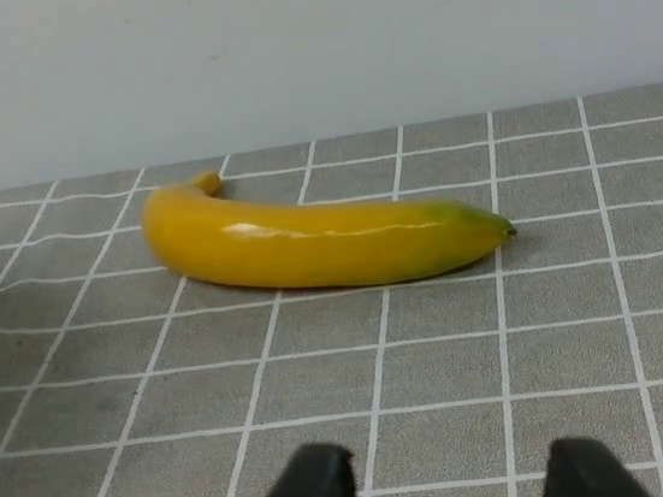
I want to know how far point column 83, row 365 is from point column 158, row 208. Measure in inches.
3.2 in
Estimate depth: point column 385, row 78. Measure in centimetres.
56.7 cm
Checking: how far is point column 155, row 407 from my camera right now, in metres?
0.430 m
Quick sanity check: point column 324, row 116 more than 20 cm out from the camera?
yes
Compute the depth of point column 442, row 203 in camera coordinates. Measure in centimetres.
45.7 cm
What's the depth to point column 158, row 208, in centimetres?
50.1 cm
